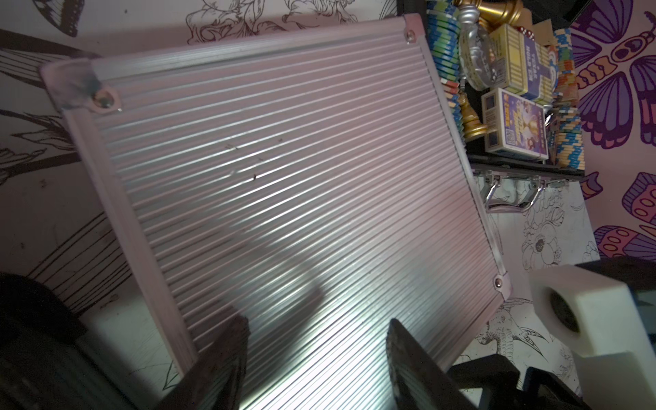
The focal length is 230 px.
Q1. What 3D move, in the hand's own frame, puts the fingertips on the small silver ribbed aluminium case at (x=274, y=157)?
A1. 21 millimeters left, 55 millimeters up, 47 millimeters forward

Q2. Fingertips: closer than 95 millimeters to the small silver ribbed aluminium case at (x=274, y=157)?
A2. yes

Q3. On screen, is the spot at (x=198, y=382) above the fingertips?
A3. no

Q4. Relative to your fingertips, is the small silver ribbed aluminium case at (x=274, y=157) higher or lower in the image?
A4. higher

